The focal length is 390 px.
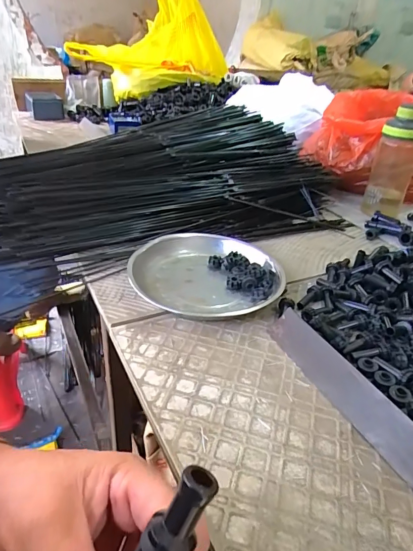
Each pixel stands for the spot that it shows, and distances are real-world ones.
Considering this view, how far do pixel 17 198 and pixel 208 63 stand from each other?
112.3cm

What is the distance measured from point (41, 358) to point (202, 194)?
3.626ft

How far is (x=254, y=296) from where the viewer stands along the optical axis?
1.509 feet

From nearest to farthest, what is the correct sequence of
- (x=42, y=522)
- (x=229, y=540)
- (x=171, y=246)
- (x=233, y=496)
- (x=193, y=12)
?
1. (x=42, y=522)
2. (x=229, y=540)
3. (x=233, y=496)
4. (x=171, y=246)
5. (x=193, y=12)

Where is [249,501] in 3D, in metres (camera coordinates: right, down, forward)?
(0.029, 0.153, 0.262)

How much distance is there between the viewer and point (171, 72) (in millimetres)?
1267

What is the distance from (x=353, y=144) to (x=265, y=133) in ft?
0.739

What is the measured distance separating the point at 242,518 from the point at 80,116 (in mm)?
1306

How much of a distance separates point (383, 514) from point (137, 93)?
1.303 m

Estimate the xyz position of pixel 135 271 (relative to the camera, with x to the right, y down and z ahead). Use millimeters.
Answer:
(-85, -5, 464)

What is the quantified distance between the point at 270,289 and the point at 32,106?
49.56 inches

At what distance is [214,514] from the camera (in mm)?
255

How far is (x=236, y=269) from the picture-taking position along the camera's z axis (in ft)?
1.697

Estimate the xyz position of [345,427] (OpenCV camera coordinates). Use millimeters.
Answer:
(115, 127, 322)

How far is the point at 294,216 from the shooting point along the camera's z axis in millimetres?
680

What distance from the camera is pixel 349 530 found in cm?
25.1

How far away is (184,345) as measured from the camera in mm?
394

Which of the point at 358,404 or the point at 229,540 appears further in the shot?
the point at 358,404

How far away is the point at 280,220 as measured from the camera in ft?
2.181

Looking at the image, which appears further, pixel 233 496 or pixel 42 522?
pixel 233 496

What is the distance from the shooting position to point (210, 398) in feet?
1.105

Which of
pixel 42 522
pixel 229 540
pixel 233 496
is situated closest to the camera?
pixel 42 522

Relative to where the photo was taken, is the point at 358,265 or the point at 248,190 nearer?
the point at 358,265
